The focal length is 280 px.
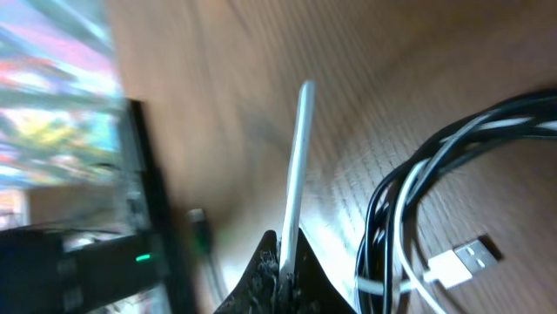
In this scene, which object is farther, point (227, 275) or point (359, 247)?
point (227, 275)

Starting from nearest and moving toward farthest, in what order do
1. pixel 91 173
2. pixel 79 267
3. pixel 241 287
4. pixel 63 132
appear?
1. pixel 241 287
2. pixel 79 267
3. pixel 63 132
4. pixel 91 173

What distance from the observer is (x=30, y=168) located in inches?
43.31

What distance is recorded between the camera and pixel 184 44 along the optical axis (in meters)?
0.307

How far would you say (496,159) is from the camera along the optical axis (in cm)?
12.5

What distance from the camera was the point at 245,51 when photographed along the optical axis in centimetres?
23.8

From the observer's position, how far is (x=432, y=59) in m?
0.142

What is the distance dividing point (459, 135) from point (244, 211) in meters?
0.169

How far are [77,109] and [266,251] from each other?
3.474 feet

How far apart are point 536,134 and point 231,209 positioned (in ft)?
0.696

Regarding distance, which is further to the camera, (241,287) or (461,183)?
(461,183)

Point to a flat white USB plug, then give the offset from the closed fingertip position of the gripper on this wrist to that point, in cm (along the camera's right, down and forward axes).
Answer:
[460, 260], offset (8.9, 1.5, 3.9)

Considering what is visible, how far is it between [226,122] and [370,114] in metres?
0.137

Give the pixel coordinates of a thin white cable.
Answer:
[296,166]

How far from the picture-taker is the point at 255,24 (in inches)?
9.07

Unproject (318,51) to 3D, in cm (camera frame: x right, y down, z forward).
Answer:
(2.9, -7.0, 18.8)

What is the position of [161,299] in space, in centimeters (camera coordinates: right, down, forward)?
(-12.0, 15.0, 29.3)

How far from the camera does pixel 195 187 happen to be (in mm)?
296

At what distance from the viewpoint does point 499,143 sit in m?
0.124
